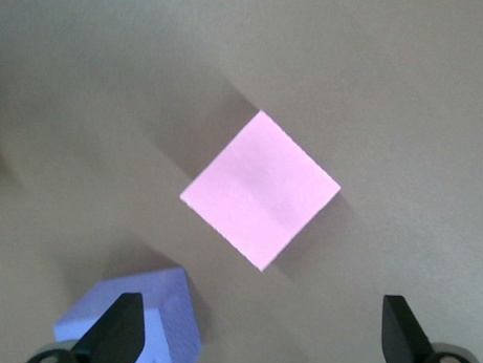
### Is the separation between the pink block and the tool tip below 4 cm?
no

